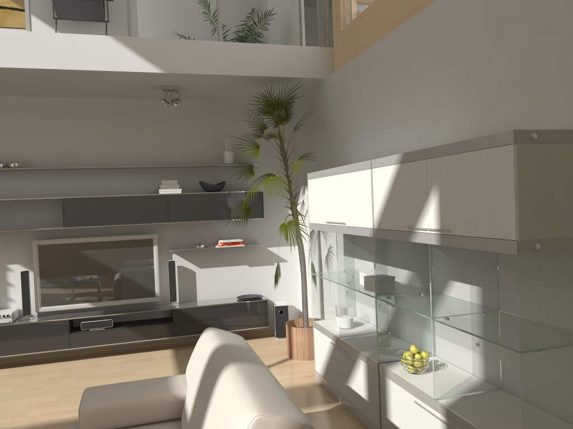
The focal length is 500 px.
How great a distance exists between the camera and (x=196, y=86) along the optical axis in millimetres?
4886

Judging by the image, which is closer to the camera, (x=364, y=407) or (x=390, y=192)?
(x=390, y=192)

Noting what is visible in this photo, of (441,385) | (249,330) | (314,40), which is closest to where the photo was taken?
(441,385)

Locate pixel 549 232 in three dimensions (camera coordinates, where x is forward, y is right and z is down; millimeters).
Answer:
(1912, 1015, 68)

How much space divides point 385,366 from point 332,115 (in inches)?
97.6

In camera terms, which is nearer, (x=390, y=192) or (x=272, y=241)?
(x=390, y=192)

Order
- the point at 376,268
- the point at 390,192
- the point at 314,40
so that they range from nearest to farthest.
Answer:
the point at 390,192
the point at 376,268
the point at 314,40

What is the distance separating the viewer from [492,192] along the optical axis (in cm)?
200

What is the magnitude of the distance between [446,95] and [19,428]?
3635 millimetres

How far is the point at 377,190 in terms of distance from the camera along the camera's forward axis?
297 cm

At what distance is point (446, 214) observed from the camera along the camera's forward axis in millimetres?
2309

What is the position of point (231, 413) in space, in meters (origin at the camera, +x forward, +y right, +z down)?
(1.72, -0.19, 0.69)

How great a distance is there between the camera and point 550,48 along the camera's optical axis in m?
2.18

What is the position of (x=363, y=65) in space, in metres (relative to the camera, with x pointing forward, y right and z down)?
(3.97, 0.62, -1.19)

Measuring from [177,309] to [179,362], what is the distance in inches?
22.6

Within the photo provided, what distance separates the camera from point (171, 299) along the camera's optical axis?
17.5ft

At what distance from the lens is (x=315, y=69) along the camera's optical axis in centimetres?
475

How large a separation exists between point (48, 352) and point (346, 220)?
3610 mm

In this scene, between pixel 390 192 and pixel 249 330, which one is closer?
pixel 390 192

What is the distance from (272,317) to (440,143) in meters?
3.41

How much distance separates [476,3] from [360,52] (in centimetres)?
166

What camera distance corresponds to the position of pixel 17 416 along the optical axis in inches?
146

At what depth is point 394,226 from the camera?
279 cm
